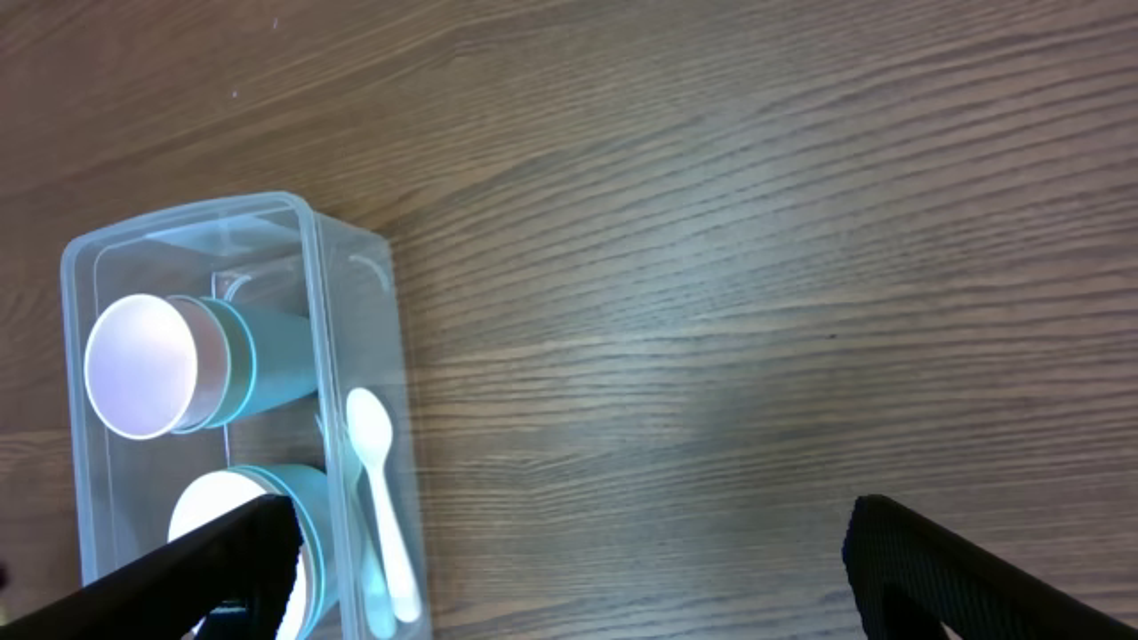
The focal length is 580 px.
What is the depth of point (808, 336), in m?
0.327
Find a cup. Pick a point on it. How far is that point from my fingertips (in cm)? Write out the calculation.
Where the fingertips would meet: pixel (562, 529), depth ≈ 9.5 cm
Cup: pixel (155, 361), depth ≈ 29.6 cm
Forward = object depth − fingertip depth = 29.6 − 9.5 = 20.1 cm
Right of the fingertips ≈ -21.1 cm
Down from the fingertips ≈ -1.2 cm
Distance = √(forward² + right² + down²) = √(20.1² + (-21.1)² + (-1.2)²) = 29.2 cm
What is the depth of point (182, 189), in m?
0.456
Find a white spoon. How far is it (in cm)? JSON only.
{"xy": [368, 420], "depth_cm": 37.4}
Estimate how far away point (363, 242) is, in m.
0.372
